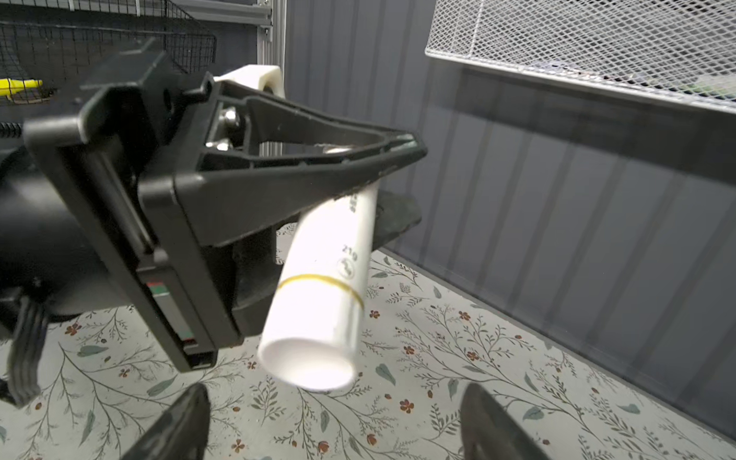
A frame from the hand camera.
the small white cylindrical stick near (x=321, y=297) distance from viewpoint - 3.4 inches.
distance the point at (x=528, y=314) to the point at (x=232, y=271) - 23.4 inches.
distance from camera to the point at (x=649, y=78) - 13.0 inches.
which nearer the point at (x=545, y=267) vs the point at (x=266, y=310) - The point at (x=266, y=310).
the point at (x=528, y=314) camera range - 24.3 inches.
